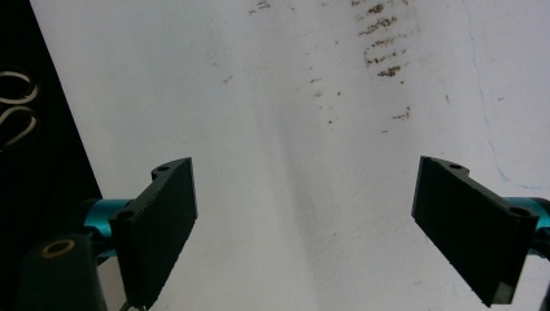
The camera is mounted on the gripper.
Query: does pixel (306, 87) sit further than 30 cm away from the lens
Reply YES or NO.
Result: NO
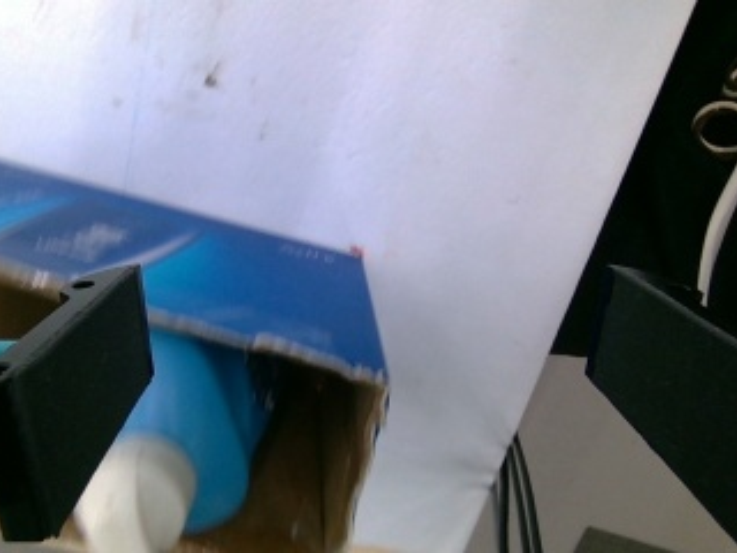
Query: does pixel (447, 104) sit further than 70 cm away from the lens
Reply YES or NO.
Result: NO
